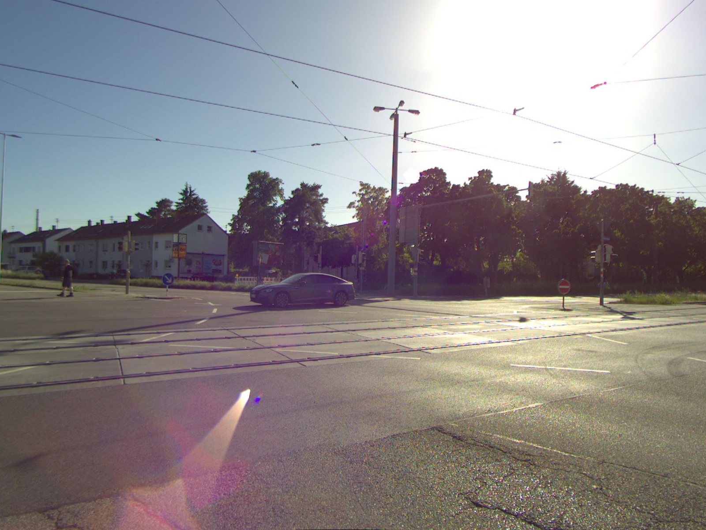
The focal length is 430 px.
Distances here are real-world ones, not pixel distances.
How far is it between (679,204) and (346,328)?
66.7 meters

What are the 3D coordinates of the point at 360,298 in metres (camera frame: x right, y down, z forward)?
(0.36, 1.55, 20.69)

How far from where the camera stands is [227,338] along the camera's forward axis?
29.1 ft

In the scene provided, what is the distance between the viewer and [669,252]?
58.4 meters

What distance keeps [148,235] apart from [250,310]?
57.4 meters

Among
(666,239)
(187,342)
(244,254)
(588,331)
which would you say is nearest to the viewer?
(187,342)

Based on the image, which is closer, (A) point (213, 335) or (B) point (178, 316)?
(A) point (213, 335)

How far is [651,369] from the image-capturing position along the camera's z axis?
6716 millimetres

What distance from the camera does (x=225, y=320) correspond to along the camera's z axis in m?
12.0

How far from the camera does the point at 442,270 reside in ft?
187

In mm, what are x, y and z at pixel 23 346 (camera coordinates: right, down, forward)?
(-5947, 1418, 7728)

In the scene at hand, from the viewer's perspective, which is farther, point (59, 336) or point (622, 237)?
point (622, 237)

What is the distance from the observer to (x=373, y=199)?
5644 cm

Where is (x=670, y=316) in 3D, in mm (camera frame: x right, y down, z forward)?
(10672, 1659, 14815)

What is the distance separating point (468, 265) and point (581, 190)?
16.5m

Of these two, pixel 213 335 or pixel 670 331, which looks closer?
pixel 213 335

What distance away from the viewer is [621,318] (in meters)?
13.9

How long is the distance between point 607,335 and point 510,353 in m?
3.85

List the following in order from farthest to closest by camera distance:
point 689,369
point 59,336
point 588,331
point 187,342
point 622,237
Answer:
point 622,237 → point 588,331 → point 59,336 → point 187,342 → point 689,369

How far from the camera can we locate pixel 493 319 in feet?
42.9

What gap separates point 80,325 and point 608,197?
57.4 metres

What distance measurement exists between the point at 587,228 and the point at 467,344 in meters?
51.8

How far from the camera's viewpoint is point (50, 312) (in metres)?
12.9
